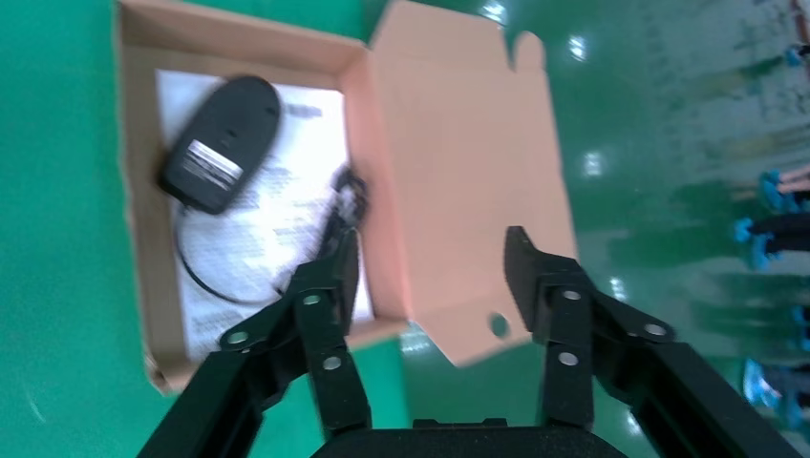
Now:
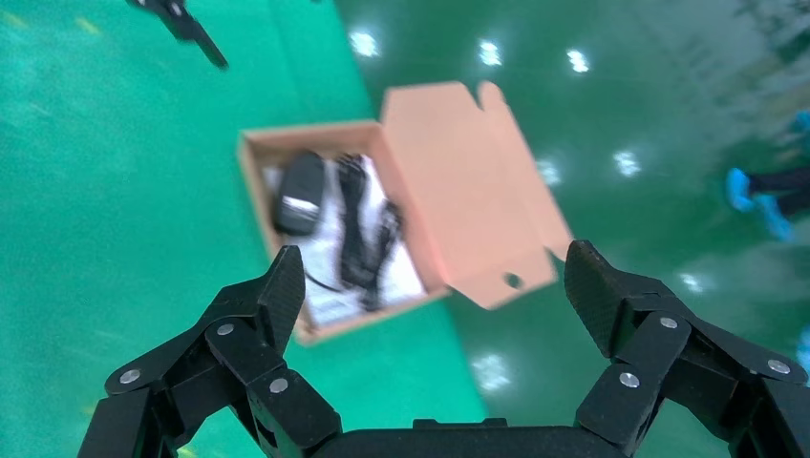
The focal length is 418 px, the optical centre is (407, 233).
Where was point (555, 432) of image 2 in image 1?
on the gripper
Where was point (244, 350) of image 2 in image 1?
on the gripper
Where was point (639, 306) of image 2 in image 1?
on the gripper
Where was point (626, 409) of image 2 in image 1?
on the gripper
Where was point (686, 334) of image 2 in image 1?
on the gripper
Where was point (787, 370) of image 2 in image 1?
on the gripper
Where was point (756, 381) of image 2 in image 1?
on the gripper
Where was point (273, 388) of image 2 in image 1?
on the gripper
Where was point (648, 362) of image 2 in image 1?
on the gripper
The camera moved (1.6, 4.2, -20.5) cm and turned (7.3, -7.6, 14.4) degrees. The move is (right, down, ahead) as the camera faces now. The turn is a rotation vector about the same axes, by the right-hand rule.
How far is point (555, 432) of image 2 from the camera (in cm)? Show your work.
Match in image 1: it moves with the camera, so can't triangulate
Estimated depth ≈ 6.8 cm
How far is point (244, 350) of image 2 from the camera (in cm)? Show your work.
Match in image 1: it moves with the camera, so can't triangulate
Estimated depth ≈ 9.2 cm
